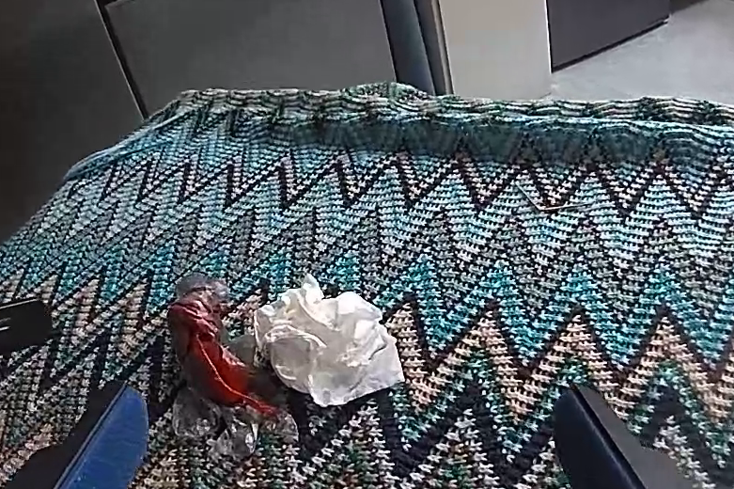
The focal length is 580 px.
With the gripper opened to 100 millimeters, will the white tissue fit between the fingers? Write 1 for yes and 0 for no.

1

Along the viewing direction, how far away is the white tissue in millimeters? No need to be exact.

255 millimeters

